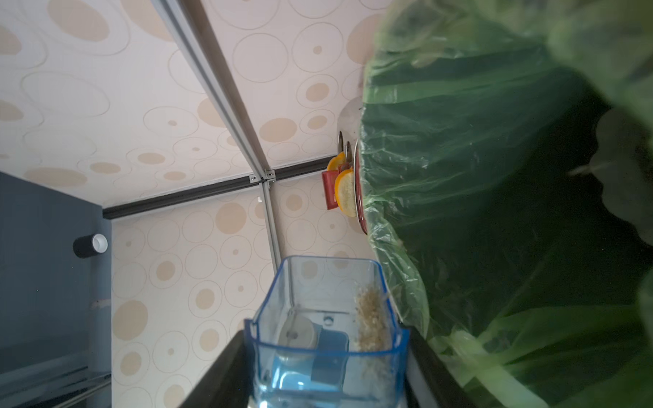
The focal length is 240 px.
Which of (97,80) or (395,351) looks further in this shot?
(97,80)

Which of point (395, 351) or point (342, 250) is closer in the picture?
point (395, 351)

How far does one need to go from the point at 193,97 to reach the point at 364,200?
459 mm

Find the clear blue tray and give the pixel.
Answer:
(326, 335)

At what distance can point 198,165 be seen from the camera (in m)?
0.724

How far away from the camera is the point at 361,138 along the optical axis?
0.637ft

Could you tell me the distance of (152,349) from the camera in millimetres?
727

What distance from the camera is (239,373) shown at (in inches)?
3.05

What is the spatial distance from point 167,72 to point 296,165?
1.585 ft

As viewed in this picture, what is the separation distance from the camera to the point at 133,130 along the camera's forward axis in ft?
1.750

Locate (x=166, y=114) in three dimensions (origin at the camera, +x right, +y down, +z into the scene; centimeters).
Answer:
(-33.9, -17.8, 51.5)

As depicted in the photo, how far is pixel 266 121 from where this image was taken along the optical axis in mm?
626

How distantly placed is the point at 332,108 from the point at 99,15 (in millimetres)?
458

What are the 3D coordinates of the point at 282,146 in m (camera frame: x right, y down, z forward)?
(-0.135, -0.166, 0.753)

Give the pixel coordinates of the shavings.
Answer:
(372, 316)

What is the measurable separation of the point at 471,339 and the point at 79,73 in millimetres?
618

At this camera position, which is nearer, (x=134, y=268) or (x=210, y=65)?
(x=210, y=65)

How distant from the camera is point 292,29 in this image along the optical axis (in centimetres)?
42.6

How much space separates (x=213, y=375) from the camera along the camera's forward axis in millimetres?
70
